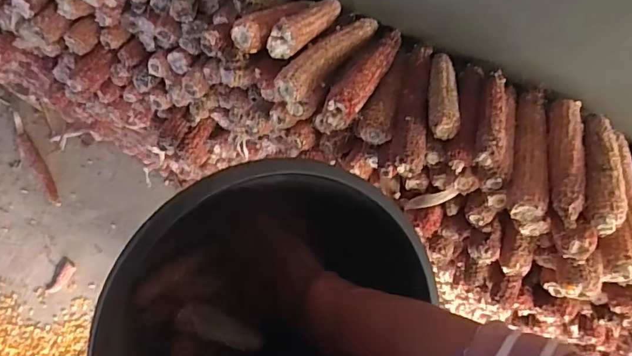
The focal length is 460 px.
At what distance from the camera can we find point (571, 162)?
38.4 cm

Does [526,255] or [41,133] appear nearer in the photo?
[526,255]

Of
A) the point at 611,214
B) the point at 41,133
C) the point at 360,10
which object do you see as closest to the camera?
the point at 611,214

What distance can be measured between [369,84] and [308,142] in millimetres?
126

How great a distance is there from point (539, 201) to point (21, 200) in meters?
1.272

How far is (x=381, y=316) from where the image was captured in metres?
0.325

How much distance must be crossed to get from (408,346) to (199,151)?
1.546 ft

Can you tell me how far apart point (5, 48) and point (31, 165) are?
2.206ft

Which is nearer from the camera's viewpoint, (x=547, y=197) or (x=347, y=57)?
(x=547, y=197)

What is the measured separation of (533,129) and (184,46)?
1.356ft

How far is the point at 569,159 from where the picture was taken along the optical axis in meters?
0.388

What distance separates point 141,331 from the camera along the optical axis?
0.469 metres

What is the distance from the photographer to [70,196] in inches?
48.41

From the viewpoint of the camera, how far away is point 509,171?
1.309ft

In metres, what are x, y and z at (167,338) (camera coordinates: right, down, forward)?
(-0.149, 0.162, 0.476)

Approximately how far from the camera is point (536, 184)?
380 mm

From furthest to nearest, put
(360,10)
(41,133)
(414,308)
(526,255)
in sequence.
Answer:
(41,133)
(360,10)
(526,255)
(414,308)

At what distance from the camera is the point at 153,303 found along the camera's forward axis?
18.74 inches

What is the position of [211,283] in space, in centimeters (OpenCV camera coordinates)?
(-10.6, 10.8, 48.2)

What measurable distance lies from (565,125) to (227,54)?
1.075 ft

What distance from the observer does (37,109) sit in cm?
124.7

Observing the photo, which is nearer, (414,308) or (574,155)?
(414,308)

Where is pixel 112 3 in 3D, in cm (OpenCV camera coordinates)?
(-25.2, -21.8, 57.4)
